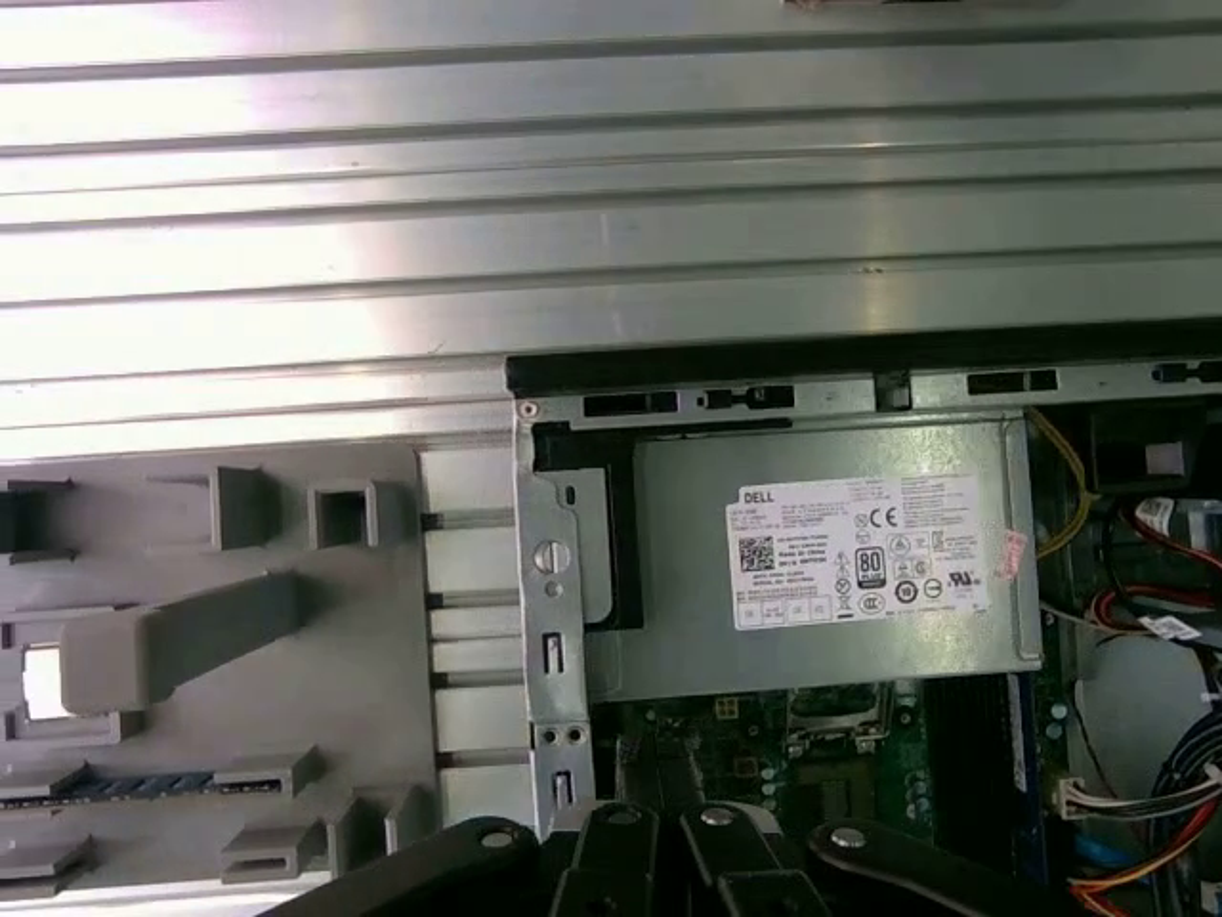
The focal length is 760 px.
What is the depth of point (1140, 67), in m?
0.395
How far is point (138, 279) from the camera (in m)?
0.379
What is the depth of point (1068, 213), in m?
0.392
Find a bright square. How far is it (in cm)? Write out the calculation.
Pixel: (41, 681)
Edge pixels: (35, 646), (51, 718)
Apparent size = √((51 - 35)² + (718 - 646)²) = 74 px
True size ≈ 3.5 cm
Depth = focal length × true size / apparent size = 760 × 3.5 / 74 = 35.9 cm
